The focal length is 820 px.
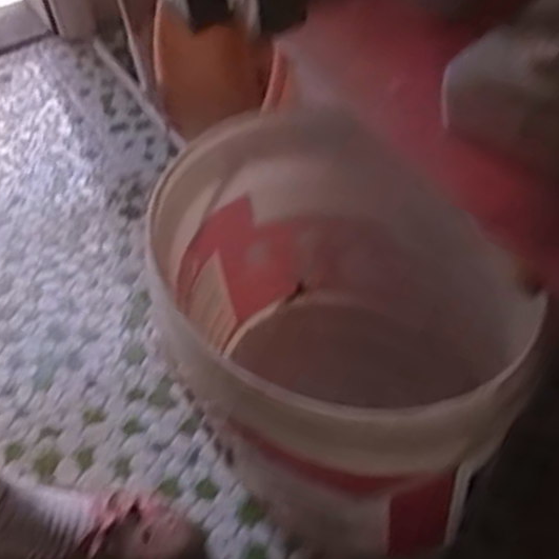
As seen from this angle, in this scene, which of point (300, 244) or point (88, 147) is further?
point (88, 147)

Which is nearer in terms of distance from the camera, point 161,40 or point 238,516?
point 238,516

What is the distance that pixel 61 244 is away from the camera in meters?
1.121

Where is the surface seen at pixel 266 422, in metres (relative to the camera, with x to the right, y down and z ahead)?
(-0.010, 0.109, 0.623)

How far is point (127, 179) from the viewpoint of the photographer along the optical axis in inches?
47.98

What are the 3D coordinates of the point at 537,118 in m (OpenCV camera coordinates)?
(0.146, -0.091, 0.459)

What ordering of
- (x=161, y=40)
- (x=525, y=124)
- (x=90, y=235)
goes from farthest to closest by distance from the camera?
1. (x=161, y=40)
2. (x=90, y=235)
3. (x=525, y=124)

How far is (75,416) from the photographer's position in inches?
36.23

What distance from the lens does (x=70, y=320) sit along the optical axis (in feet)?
3.356

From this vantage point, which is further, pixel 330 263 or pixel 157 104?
pixel 157 104

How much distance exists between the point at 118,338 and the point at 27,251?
219 mm

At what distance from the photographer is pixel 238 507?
2.692ft

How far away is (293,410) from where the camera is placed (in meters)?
0.578

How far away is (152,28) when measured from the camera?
48.44 inches

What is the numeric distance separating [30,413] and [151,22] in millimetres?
614

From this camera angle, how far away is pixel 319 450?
60.5cm

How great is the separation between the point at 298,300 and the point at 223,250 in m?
0.161

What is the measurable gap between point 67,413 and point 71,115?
0.607 m

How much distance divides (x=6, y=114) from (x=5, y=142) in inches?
3.34

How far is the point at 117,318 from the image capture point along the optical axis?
101.9 cm

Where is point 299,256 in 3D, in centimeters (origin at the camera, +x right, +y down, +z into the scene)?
(2.2, -2.6, 90.2)

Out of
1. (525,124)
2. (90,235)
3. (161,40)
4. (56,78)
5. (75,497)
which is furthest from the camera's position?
(56,78)

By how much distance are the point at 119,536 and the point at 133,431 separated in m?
0.160
